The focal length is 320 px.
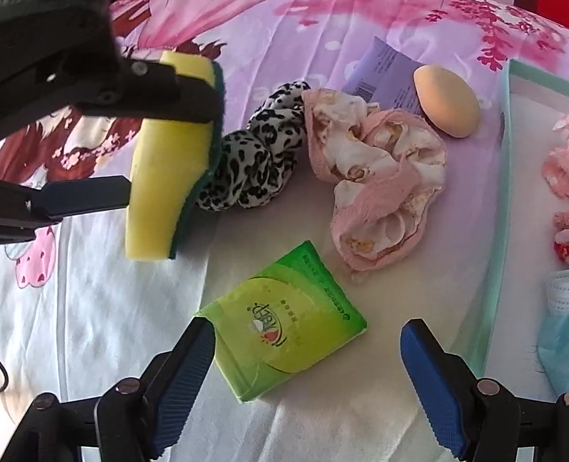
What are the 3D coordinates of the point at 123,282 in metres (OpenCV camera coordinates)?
(-0.099, 0.031, 0.178)

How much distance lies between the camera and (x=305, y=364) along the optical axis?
0.402ft

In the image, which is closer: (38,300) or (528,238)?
(528,238)

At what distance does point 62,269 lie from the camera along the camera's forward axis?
197mm

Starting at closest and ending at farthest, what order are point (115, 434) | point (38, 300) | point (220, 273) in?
1. point (115, 434)
2. point (220, 273)
3. point (38, 300)

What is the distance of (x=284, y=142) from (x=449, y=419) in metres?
0.129

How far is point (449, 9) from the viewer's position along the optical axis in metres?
0.236

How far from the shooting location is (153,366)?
3.21 inches

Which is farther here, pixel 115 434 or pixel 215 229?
pixel 215 229

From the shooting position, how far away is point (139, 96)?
84mm

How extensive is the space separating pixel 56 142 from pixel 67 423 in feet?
1.001

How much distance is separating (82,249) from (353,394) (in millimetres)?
198

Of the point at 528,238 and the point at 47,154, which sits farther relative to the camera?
the point at 47,154

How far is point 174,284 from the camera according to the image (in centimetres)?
17.0

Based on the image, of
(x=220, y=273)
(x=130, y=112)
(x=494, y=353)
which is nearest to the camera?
(x=130, y=112)

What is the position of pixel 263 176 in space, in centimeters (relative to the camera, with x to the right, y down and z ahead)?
(-1.0, -2.6, 15.3)

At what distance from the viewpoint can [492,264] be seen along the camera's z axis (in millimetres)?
130

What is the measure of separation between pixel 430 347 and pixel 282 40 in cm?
26.0

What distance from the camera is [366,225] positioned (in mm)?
136

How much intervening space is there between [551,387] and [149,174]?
0.215m

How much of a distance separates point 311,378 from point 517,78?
0.239 m

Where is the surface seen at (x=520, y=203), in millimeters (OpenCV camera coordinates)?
(133, -16, 146)

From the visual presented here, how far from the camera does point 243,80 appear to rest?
228 mm
